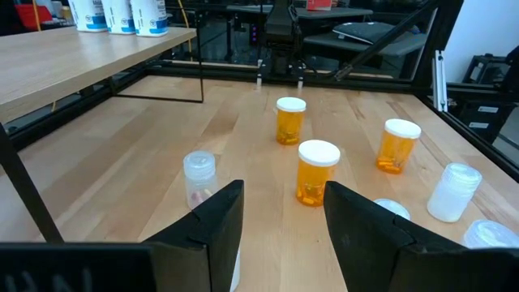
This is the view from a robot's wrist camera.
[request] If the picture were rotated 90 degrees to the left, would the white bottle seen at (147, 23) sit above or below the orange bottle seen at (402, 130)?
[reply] below
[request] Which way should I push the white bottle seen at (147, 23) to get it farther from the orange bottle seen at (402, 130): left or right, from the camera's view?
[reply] left
